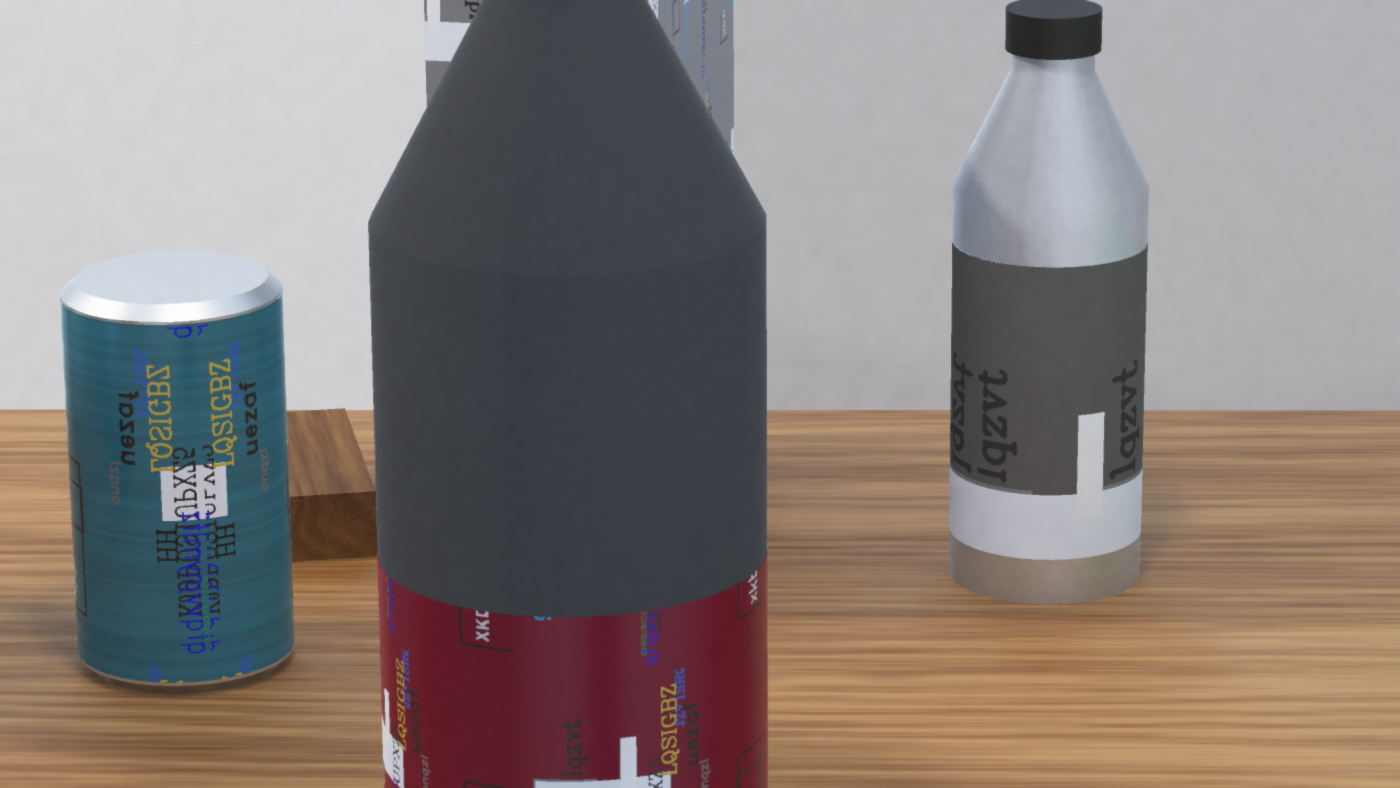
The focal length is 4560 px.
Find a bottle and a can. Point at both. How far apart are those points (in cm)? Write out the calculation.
Bottle: pixel (1048, 327), depth ≈ 141.2 cm
Can: pixel (178, 470), depth ≈ 134.6 cm
Gap across the image ≈ 26.5 cm
Depth gap = 141.2 - 134.6 = 6.6 cm
Distance = sqrt(gap across the image^2 + depth gap^2) = sqrt(26.5^2 + 6.6^2) = 27.3 cm
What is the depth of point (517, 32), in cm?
97.6
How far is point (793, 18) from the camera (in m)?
4.090
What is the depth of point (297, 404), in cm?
252.5
